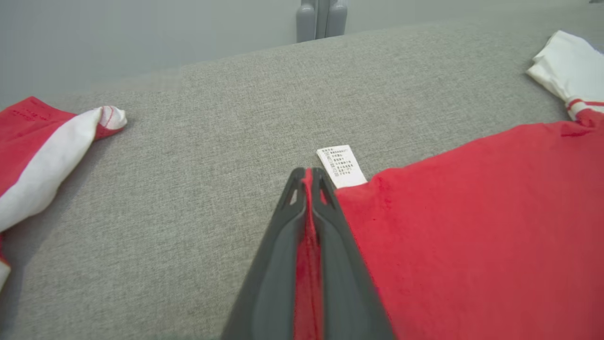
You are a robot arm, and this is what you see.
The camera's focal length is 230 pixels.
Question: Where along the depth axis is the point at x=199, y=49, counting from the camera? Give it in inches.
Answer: about 18.7 inches

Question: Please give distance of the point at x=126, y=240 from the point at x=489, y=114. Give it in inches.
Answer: about 10.5 inches

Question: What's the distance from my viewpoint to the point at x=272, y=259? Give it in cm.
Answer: about 6.3 centimeters

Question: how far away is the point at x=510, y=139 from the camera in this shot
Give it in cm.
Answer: about 16.4 centimeters

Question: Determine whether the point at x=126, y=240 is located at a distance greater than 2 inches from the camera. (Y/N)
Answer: Y

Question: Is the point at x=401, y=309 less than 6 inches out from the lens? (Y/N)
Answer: Y

